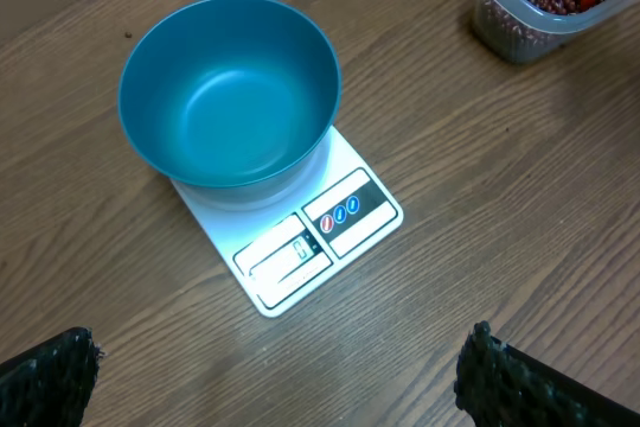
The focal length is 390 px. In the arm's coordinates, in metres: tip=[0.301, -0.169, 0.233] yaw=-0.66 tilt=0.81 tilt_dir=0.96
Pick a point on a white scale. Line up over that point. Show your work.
White scale: pixel (288, 236)
Going straight down, the gripper lands at: (295, 353)
Offset right in the picture ≈ -0.005 m
Offset up in the picture ≈ 0.095 m
Picture right, in the arm's axes = (cos(yaw), sin(yaw)) = (cos(-0.66), sin(-0.66)) = (0.790, -0.613)
Picture up, in the arm's axes = (-sin(yaw), cos(yaw)) = (0.613, 0.790)
Move = offset right × picture right + offset up × picture up = -0.005 × (0.790, -0.613) + 0.095 × (0.613, 0.790) = (0.054, 0.078) m
Target = tip + move = (0.301, -0.169) + (0.054, 0.078) = (0.355, -0.091) m
Distance to move = √(0.054² + 0.078²) = 0.095 m
Lined up to begin with (within 0.02 m)? 0.095 ≥ 0.02, so no
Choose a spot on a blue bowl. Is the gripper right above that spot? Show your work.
Blue bowl: pixel (230, 83)
Going straight down, the gripper lands at: (295, 353)
Offset right in the picture ≈ -0.059 m
Offset up in the picture ≈ 0.234 m
Picture right, in the arm's axes = (cos(yaw), sin(yaw)) = (cos(-0.66), sin(-0.66)) = (0.790, -0.613)
Picture up, in the arm's axes = (-sin(yaw), cos(yaw)) = (0.613, 0.790)
Move = offset right × picture right + offset up × picture up = -0.059 × (0.790, -0.613) + 0.234 × (0.613, 0.790) = (0.097, 0.221) m
Target = tip + move = (0.301, -0.169) + (0.097, 0.221) = (0.398, 0.052) m
Distance to move = √(0.097² + 0.221²) = 0.241 m
Lined up (within 0.02 m)? 0.241 ≥ 0.02, so no
